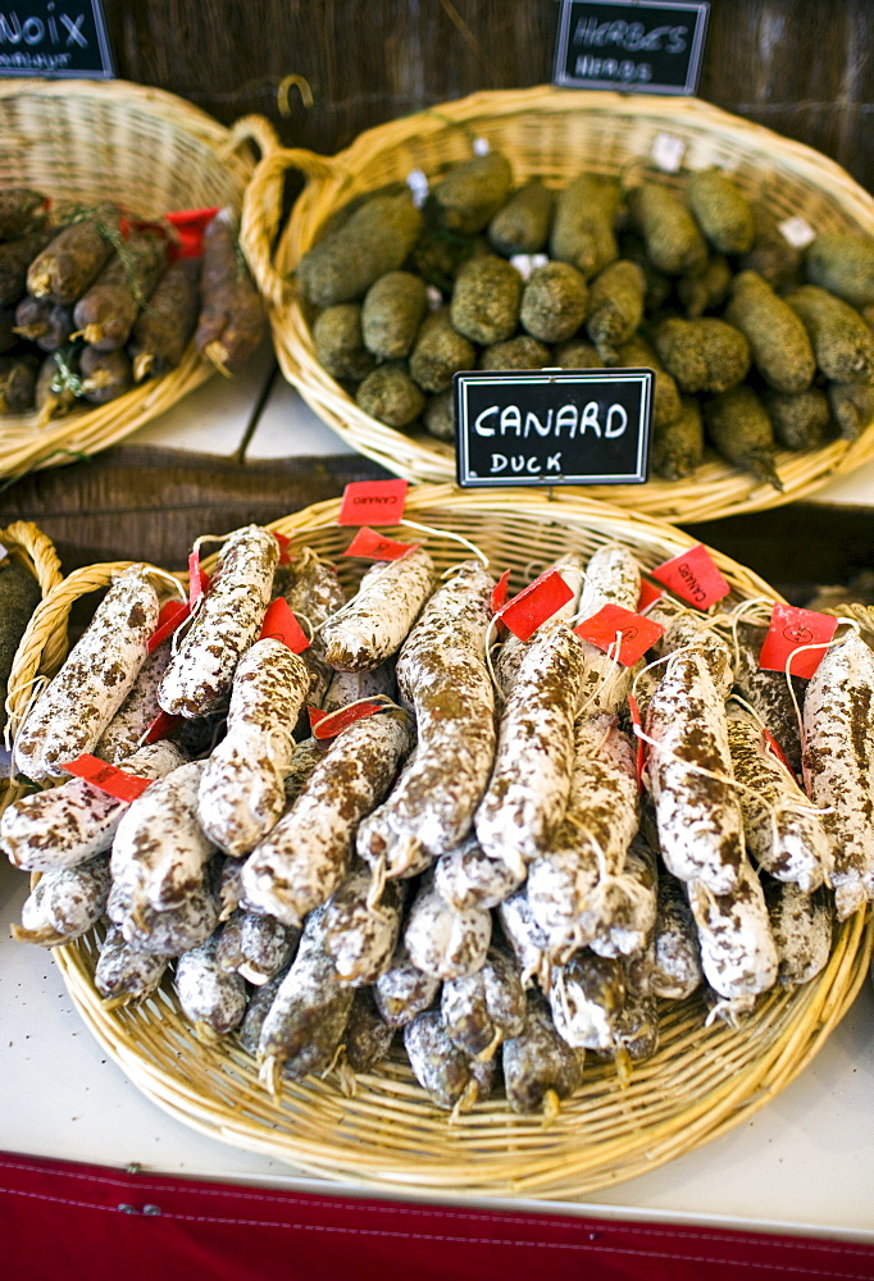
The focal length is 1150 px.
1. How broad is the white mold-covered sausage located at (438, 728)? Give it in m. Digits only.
0.038
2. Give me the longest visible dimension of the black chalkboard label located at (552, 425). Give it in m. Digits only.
0.115
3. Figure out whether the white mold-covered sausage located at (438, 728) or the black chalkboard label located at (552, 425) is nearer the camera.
white mold-covered sausage
